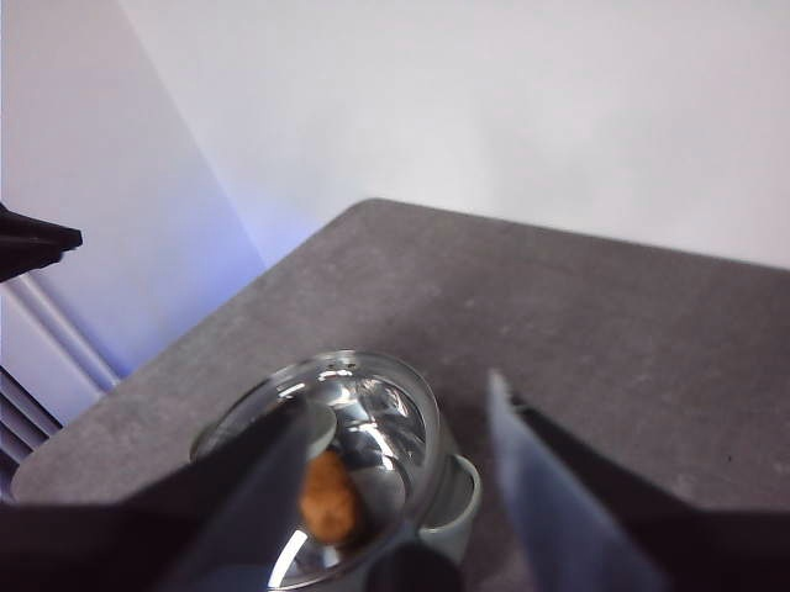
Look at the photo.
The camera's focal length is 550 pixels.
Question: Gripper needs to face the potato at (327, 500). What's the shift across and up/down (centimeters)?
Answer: 6.6 cm left, 26.7 cm down.

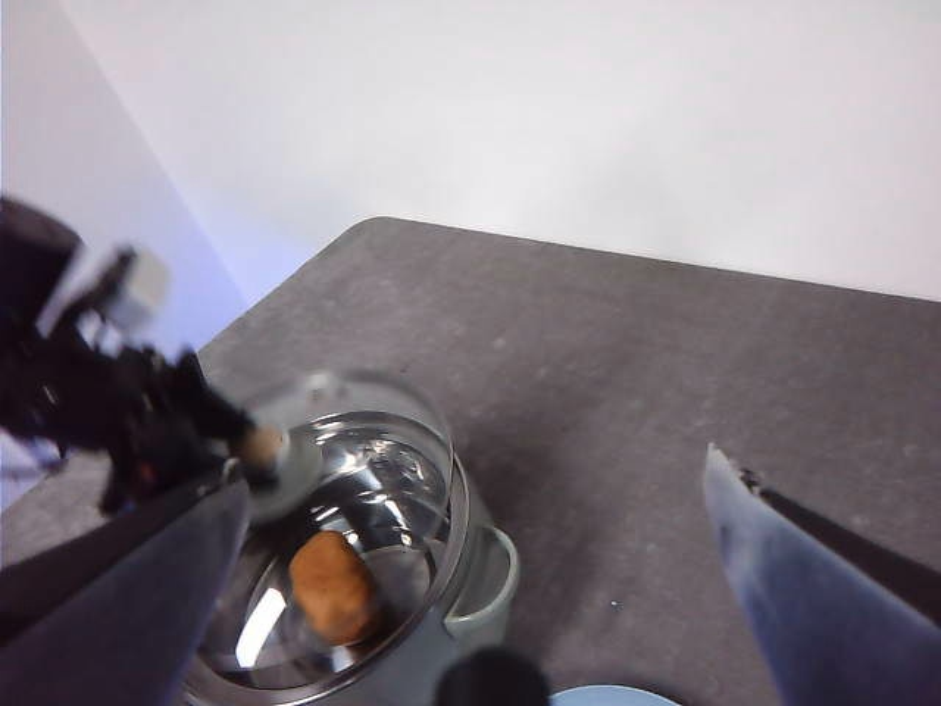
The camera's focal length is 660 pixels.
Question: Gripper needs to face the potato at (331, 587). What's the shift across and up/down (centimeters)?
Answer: 10.5 cm left, 25.3 cm down.

